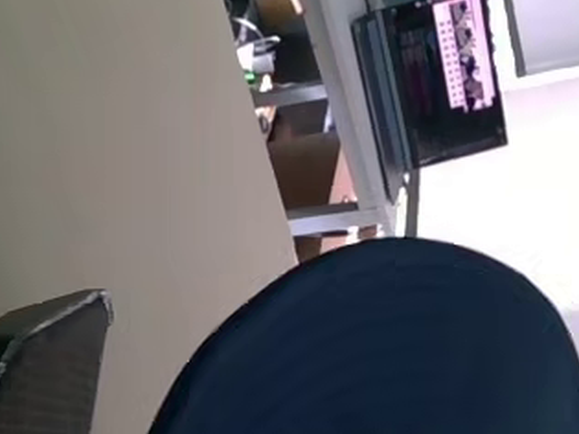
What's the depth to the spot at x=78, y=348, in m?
About 0.090 m.

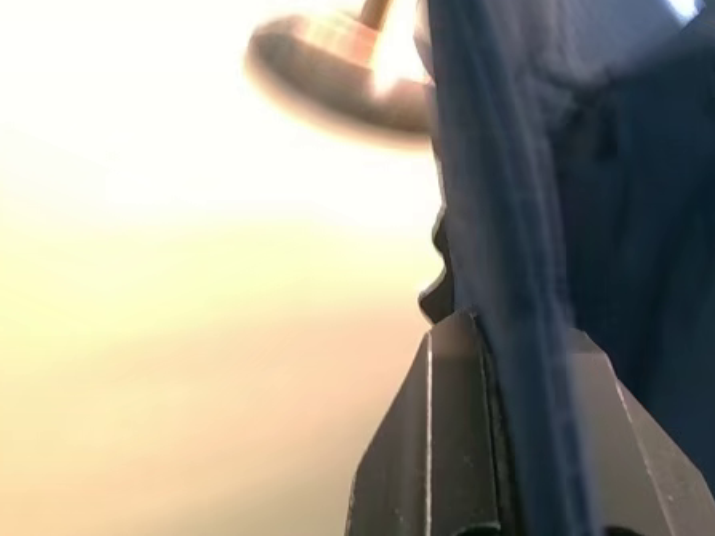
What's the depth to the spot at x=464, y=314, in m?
About 0.082 m.

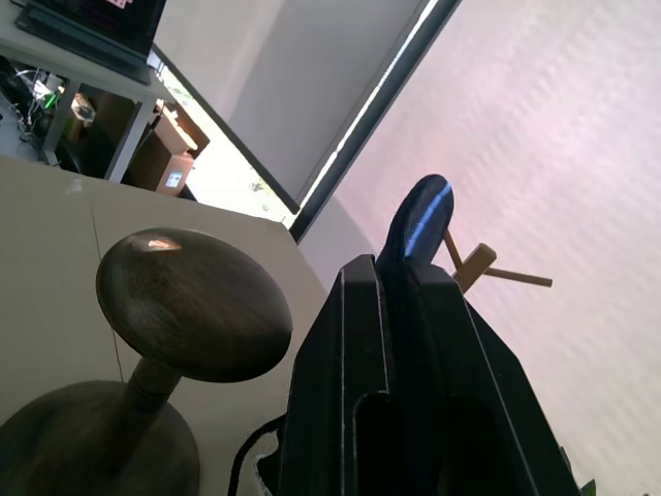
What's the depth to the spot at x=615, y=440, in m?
About 0.717 m.

